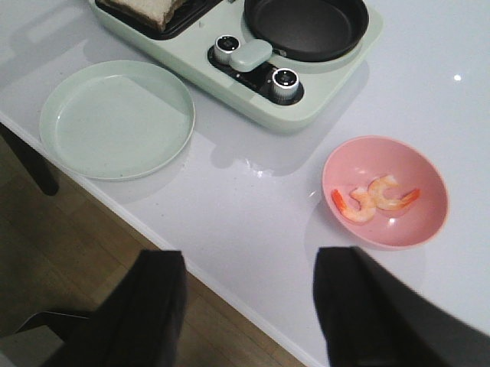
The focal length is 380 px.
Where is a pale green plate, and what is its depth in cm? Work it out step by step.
Pixel: (118, 120)
Opposite edges: (40, 120), (194, 120)
Size in the image = 194 - 40 = 154 px
Physical size ≈ 18.1 cm
Distance = focal length · physical size / size in the image = 380 · 18.1 / 154 = 44.7 cm
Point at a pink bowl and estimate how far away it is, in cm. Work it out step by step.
Pixel: (364, 158)
Opposite edges: (360, 237), (410, 147)
Size in the image = √((410 - 360)² + (237 - 147)²) = 103 px
Physical size ≈ 11.6 cm
Distance = focal length · physical size / size in the image = 380 · 11.6 / 103 = 42.8 cm
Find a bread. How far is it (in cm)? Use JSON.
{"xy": [154, 13], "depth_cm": 47.8}
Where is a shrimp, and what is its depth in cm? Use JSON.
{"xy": [361, 215], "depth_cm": 42.9}
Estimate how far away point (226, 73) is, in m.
0.456
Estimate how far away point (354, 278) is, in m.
0.093
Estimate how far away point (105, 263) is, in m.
1.145
